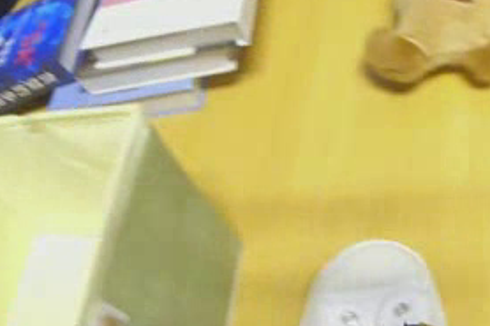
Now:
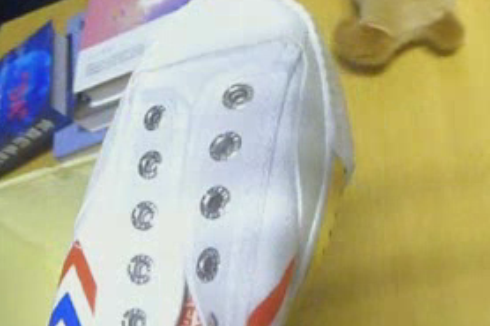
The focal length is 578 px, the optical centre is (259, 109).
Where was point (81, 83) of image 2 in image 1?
[91, 41]
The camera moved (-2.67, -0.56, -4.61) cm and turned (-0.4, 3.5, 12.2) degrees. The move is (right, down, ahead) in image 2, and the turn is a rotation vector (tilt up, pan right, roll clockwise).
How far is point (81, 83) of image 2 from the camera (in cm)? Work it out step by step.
Match in image 1: (91, 41)
Lens distortion: too large to triangulate
Depth ≈ 53.8 cm
